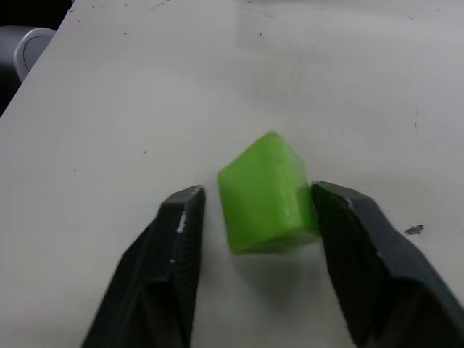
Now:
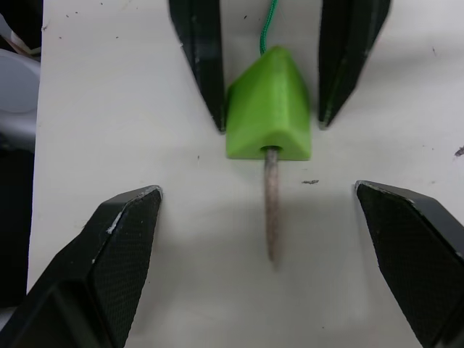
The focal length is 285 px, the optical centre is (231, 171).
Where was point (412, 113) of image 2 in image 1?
[367, 158]
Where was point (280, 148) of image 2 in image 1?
moved
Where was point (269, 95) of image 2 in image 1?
moved
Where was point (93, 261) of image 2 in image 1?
on the gripper
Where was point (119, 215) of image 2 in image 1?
on the gripper
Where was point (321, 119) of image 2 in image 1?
moved
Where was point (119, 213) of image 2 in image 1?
on the gripper
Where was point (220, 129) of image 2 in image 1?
moved
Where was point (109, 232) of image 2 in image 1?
on the gripper
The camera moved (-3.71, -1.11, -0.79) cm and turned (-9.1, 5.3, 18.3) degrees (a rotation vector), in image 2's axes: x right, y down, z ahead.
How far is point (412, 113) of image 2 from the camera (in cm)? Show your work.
Match in image 1: (367, 158)
Lens distortion: small
With the camera's turn undone = (367, 158) rotated by (9.1, -5.3, -18.3) degrees = (322, 76)
Disparity in x = 322 - 412 = -90 px
Pixels from centre = 322 - 231 = 91 px
Depth = (focal length * move right - pixels from centre * move ahead) / disparity = (285 * (-3.71) - 91 * (-0.79)) / (-90) = (-1057.35 - (-71.89)) / (-90) = -985.46 / (-90) = 10.9 cm
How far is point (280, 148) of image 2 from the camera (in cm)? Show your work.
Match in image 1: it moved, so can't triangulate
Estimated depth: about 9.3 cm
